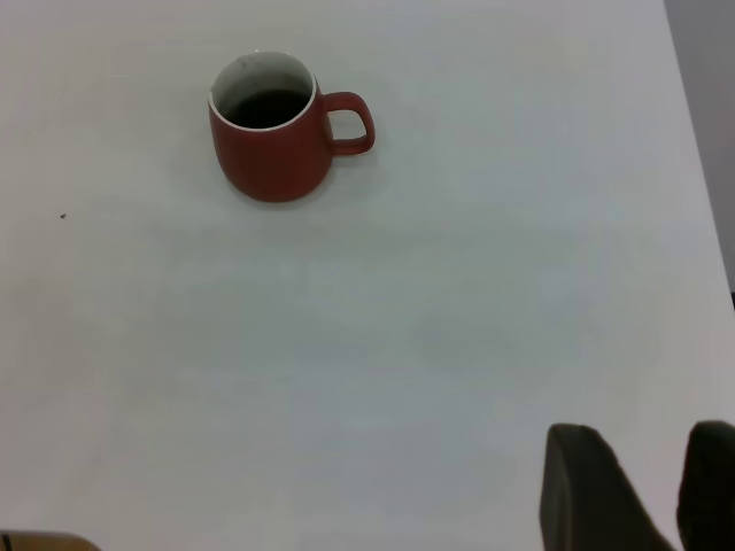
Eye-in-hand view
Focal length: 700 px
[request] How far does the spot at [648, 479] lie from the point of view of this shot?
[reply] 46.5 centimeters
[request] How far does the spot at [304, 326] lie from the point of view of this shot?
[reply] 52.2 centimeters
[request] How far does the spot at [706, 273] lie from the point of view of this shot?
[reply] 54.0 centimeters
[request] How far does the spot at [75, 49] lie from the point of view of this shot?
[reply] 66.7 centimeters
[request] How far does the spot at [402, 52] lie from the point of view of this shot?
[reply] 66.2 centimeters
